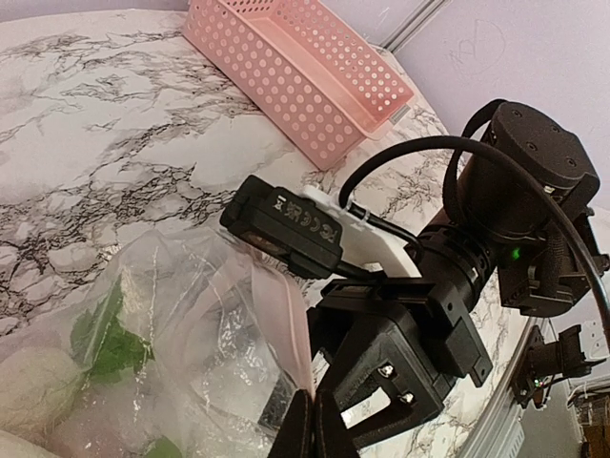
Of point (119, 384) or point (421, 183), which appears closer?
point (119, 384)

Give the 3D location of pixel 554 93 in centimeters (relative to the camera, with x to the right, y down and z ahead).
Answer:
(50.6, -29.5, 49.1)

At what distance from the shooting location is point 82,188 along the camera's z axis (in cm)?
21.5

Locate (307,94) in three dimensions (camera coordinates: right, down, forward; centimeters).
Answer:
(-0.4, -14.3, 30.8)

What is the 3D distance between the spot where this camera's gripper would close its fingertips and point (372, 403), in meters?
0.224

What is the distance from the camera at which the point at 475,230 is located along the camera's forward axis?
0.165 metres

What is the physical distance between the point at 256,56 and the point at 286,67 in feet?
0.131

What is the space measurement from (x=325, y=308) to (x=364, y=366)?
0.054 metres

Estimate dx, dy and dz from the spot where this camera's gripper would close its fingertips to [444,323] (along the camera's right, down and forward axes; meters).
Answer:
(0.056, -0.016, 0.032)

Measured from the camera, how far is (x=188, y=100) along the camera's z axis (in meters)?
0.308

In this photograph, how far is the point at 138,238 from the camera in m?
0.226

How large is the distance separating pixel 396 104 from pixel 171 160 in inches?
13.39

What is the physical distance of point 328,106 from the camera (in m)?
0.304

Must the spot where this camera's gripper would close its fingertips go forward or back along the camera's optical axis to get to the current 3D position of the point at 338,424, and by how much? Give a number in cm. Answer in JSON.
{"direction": "back", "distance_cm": 2.2}

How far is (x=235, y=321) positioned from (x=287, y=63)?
25.1 cm

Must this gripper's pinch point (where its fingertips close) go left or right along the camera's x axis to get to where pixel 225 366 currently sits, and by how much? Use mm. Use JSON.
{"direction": "left", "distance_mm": 66}

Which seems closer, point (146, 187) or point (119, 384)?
point (119, 384)

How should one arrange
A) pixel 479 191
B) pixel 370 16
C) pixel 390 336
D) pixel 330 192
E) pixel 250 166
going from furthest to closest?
pixel 370 16
pixel 330 192
pixel 250 166
pixel 479 191
pixel 390 336

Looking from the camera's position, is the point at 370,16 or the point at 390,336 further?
the point at 370,16

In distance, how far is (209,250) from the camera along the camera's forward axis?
0.852ft

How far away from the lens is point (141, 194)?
0.244m

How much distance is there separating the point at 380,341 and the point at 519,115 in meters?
0.130

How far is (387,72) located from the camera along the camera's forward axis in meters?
0.434

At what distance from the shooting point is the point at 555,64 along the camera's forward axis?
469 millimetres

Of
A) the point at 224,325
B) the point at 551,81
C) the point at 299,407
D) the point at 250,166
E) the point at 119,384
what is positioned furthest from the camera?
the point at 551,81

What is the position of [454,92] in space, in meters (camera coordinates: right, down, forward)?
(0.334, -0.333, 0.651)

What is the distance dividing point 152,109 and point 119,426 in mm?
281
